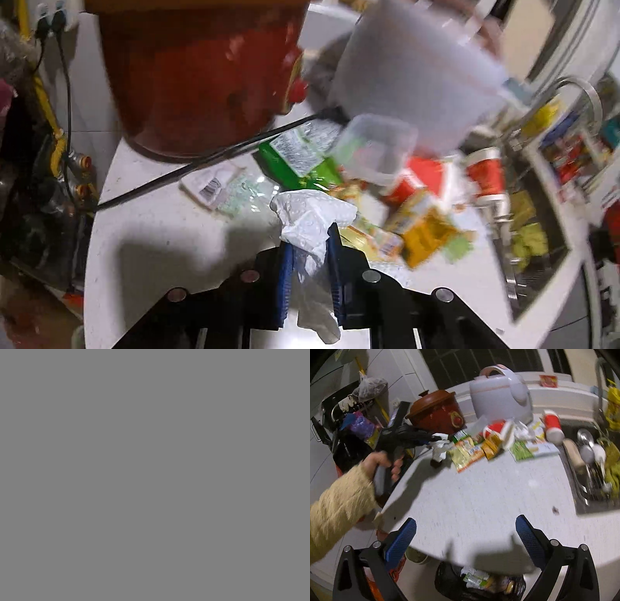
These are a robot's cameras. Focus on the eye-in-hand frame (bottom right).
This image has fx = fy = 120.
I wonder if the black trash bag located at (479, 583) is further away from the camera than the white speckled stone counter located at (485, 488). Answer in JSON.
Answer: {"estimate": true}
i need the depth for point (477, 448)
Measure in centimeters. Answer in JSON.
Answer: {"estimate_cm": 33.5}
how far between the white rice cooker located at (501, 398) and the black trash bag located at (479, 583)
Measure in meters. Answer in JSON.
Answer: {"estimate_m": 0.944}
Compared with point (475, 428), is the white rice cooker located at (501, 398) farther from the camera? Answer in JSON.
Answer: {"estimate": false}
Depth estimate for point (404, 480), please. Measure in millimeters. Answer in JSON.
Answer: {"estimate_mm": 418}
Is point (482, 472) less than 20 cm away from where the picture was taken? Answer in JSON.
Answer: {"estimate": false}
